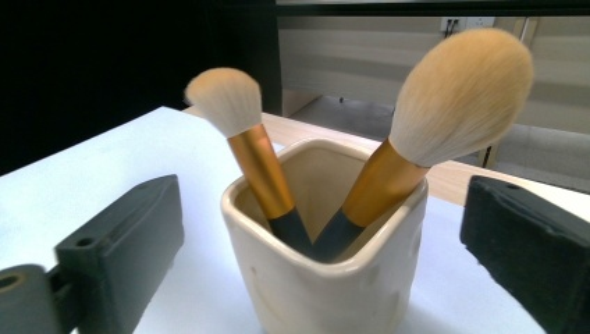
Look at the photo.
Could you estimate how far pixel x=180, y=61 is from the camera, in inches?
55.8 inches
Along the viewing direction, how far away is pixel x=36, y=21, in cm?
98.7 centimetres
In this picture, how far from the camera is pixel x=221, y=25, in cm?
132.3 centimetres
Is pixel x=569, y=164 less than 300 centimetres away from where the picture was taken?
yes
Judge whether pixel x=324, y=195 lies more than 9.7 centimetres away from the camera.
yes
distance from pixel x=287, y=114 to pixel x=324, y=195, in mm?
1788 millimetres
